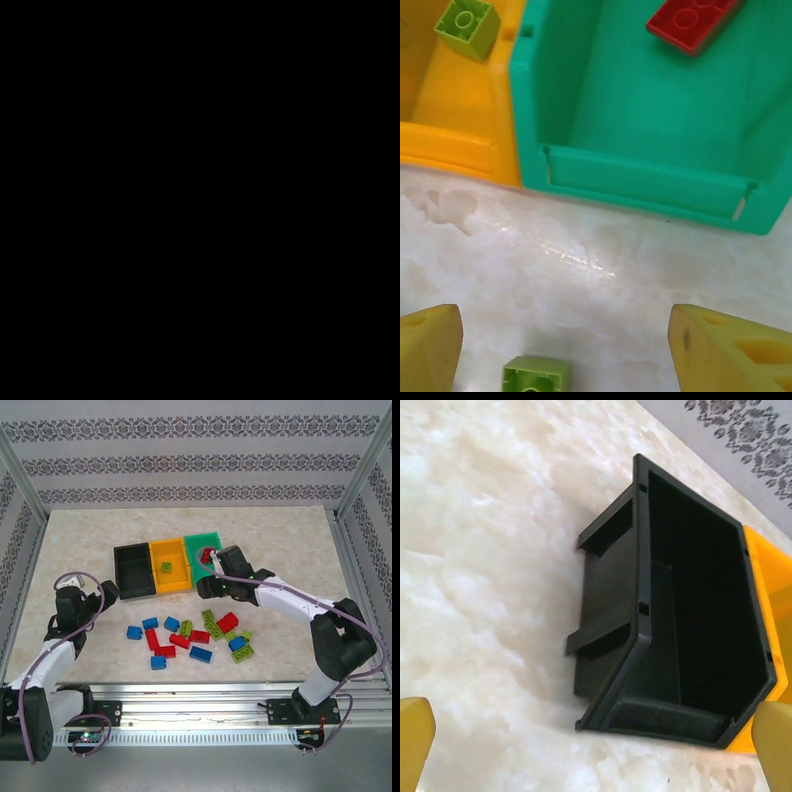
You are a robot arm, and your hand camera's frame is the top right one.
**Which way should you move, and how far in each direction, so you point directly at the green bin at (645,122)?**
Adjust 49 millimetres right and 30 millimetres up.

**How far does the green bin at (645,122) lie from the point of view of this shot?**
Maybe 193 millimetres.

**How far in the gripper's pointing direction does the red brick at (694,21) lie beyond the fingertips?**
The red brick at (694,21): 133 millimetres.

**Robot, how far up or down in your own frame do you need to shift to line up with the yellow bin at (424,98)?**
37 millimetres up in the tool frame.

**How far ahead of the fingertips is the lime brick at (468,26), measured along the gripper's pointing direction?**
Close to 171 millimetres.

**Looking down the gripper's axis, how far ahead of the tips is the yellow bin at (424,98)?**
174 millimetres more.

